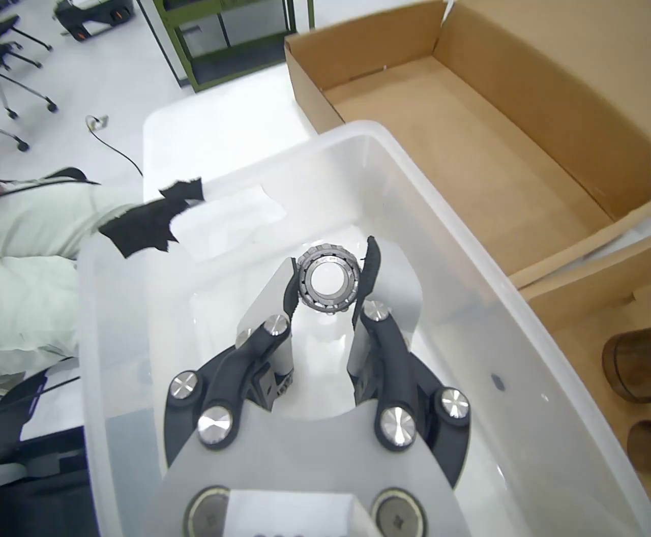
If I drew a straight line from the point at (112, 263) to the point at (115, 250), how long would it be in millimeters?
Answer:
About 8 millimeters apart.
Guess how far the point at (465, 42) is from the lens. Measure in millimeters.
Answer:
266 millimeters.
Check whether the point at (115, 250) lies at a greater depth than the point at (137, 186). True or false?
Answer:
false
What's the distance from my viewpoint to the point at (325, 192) in millimeters?
Answer:
Looks like 181 millimeters.
the point at (355, 221) further than 300 millimeters from cam
True or false?
Answer:
false
How far from the camera would you say the point at (66, 58) is in millimeters?
Answer:
Roughly 1782 millimeters from the viewpoint.
What's the camera depth reading for the point at (112, 263) in millimeters?
Answer:
Approximately 145 millimeters.
